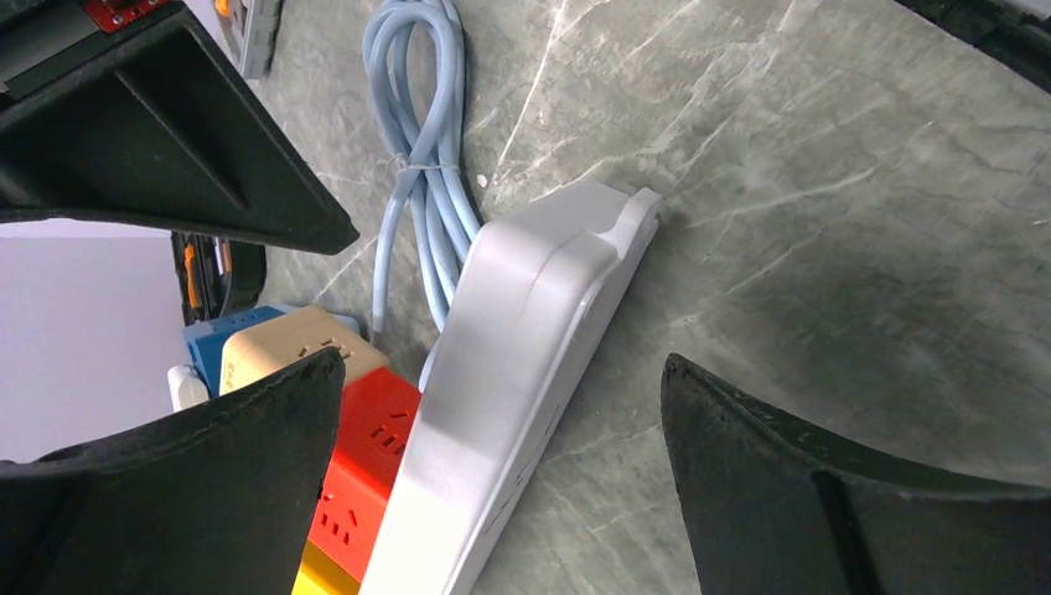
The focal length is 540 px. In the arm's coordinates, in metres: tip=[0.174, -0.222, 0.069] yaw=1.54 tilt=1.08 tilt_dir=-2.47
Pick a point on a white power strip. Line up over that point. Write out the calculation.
White power strip: at (553, 260)
Where the gripper would land: (502, 363)
Gap right in the image: about 0.029 m
Gap up in the image: about 0.030 m
Image right, in the arm's axes = (cos(yaw), sin(yaw)) = (cos(1.54), sin(1.54)) = (0.031, 1.000)
Image up, in the arm's axes = (-sin(yaw), cos(yaw)) = (-1.000, 0.031)
Move = gap right * image right + gap up * image up = 0.029 * (0.031, 1.000) + 0.030 * (-1.000, 0.031) = (-0.029, 0.030) m
New position = tip + move = (0.174, -0.222) + (-0.029, 0.030) = (0.145, -0.192) m
Length of the move = sqrt((-0.029)^2 + 0.030^2) = 0.042 m
Lined up before moving (within 0.02 m)? 0.042 >= 0.02, so no
